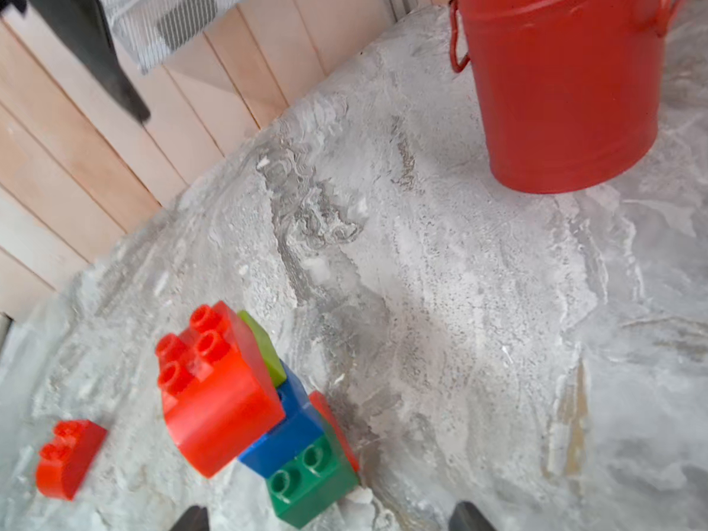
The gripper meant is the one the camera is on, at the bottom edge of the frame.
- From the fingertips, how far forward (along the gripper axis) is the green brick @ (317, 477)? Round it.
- 2in
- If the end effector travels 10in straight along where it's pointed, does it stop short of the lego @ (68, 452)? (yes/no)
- no
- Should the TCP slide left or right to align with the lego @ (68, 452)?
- left
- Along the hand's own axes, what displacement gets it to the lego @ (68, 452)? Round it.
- left: 8in, down: 5in and forward: 6in
